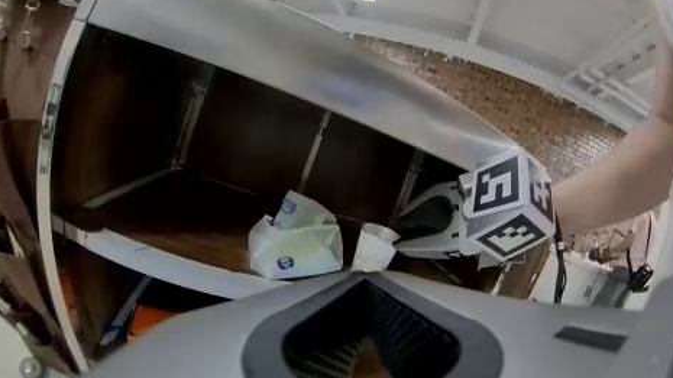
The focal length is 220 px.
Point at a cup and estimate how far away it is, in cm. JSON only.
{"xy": [372, 249], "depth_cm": 33.8}
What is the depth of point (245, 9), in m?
0.168
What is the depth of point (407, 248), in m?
0.271
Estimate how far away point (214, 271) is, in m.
0.242
